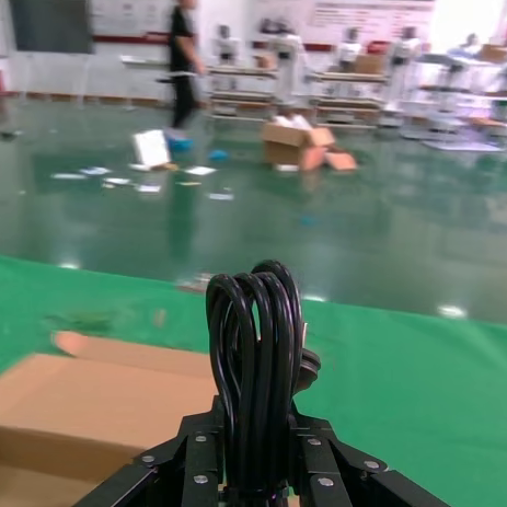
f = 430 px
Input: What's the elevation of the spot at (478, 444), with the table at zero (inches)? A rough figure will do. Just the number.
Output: 0
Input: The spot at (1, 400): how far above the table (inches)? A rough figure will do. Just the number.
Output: 2
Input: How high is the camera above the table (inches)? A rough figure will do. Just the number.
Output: 16
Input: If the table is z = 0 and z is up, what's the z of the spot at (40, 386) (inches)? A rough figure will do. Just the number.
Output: 1
